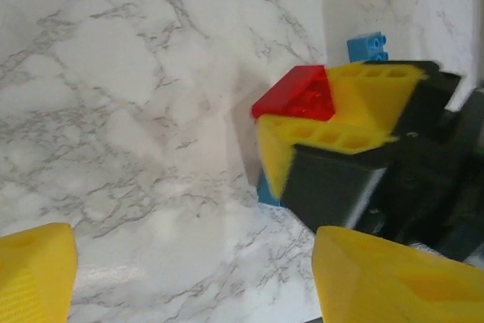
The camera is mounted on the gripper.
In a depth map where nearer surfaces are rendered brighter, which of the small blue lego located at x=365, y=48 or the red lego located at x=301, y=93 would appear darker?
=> the small blue lego
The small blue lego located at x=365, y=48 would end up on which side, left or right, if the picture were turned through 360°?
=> right
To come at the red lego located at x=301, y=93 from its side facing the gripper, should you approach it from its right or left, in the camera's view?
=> left
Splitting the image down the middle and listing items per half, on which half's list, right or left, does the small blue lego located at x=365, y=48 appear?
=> right
